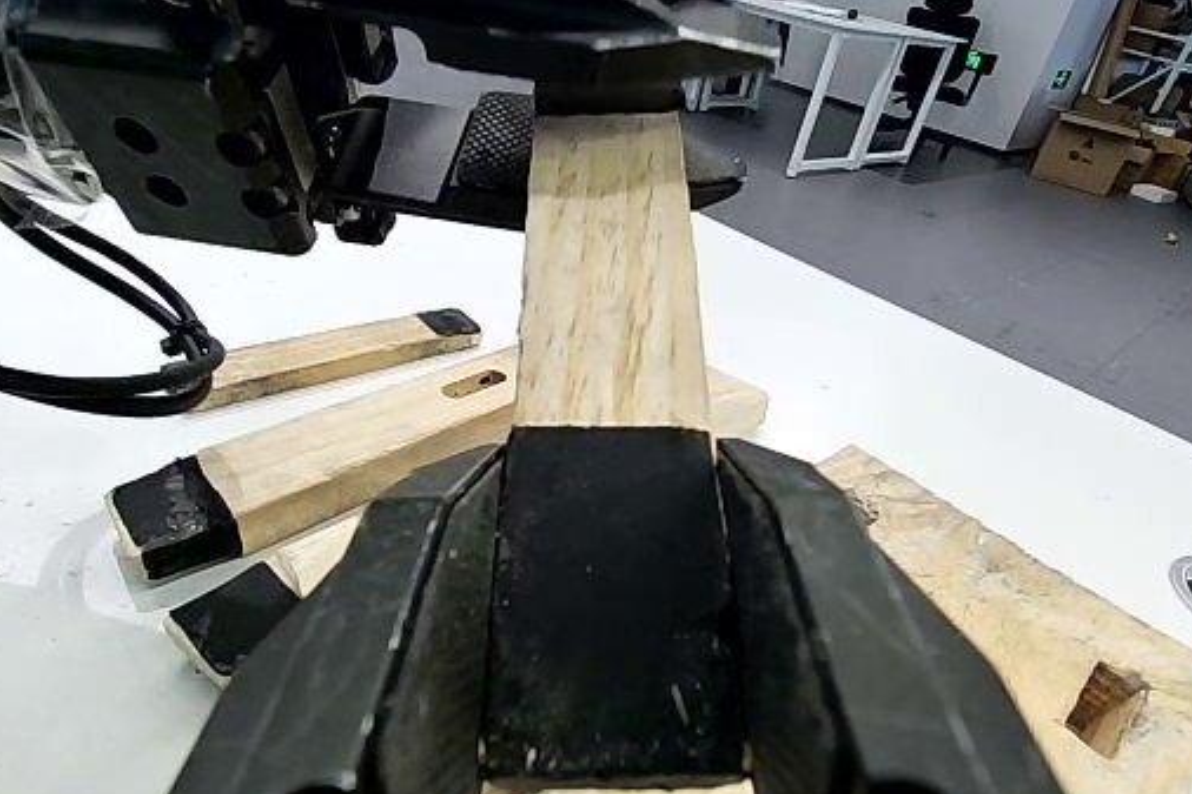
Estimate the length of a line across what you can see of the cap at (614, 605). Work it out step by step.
Physical size ~ 4.3 cm
Edges: (614, 427), (614, 785)
Apparent size = 785 - 427 = 358 px
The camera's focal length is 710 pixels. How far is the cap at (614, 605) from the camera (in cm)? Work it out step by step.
Distance = focal length * physical size / apparent size = 710 * 4.3 / 358 = 8.5 cm
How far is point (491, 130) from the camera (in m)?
0.158
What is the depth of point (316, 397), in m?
0.308
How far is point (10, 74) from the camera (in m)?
0.122
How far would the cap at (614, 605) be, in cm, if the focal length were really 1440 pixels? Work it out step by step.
Distance = focal length * physical size / apparent size = 1440 * 4.3 / 358 = 17.3 cm
